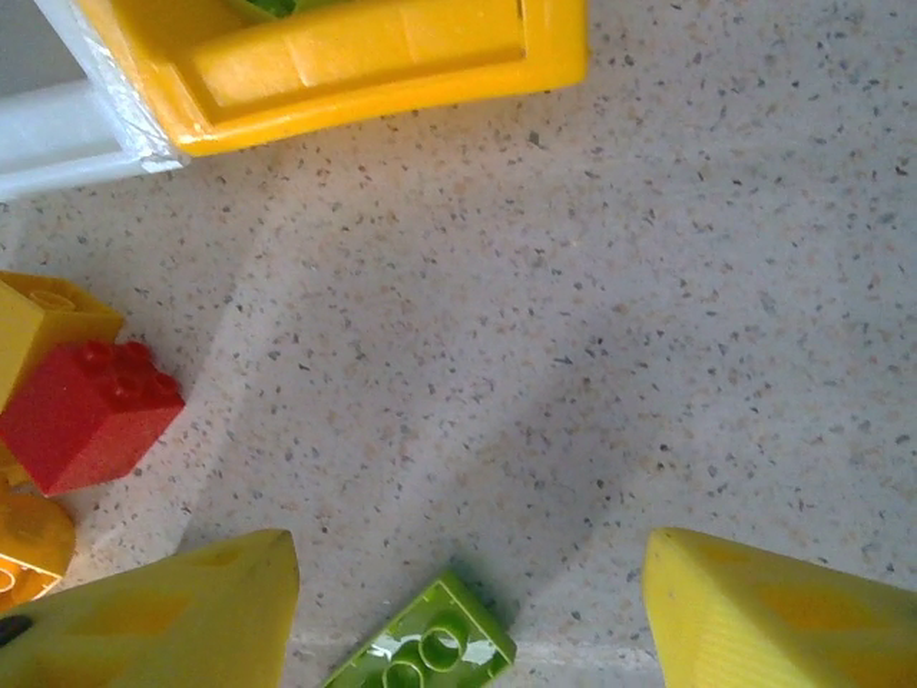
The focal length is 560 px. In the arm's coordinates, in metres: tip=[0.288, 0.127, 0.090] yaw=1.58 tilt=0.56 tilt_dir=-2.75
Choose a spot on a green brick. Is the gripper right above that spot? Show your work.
Green brick: pixel (421, 648)
Where the gripper would land: (528, 476)
Offset right in the picture: about -0.031 m
Offset up in the picture: about -0.049 m
Picture right, in the arm's axes = (cos(yaw), sin(yaw)) = (cos(1.58), sin(1.58)) = (-0.009, 1.000)
Picture up, in the arm's axes = (-sin(yaw), cos(yaw)) = (-1.000, -0.009)
Move = offset right * picture right + offset up * picture up = -0.031 * (-0.009, 1.000) + (-0.049) * (-1.000, -0.009) = (0.049, -0.031) m
Goal = tip + move = (0.288, 0.127) + (0.049, -0.031) = (0.337, 0.096) m
Distance to move = sqrt(0.049^2 + (-0.031)^2) = 0.058 m
Lined up (within 0.02 m)? 0.058 >= 0.02, so no
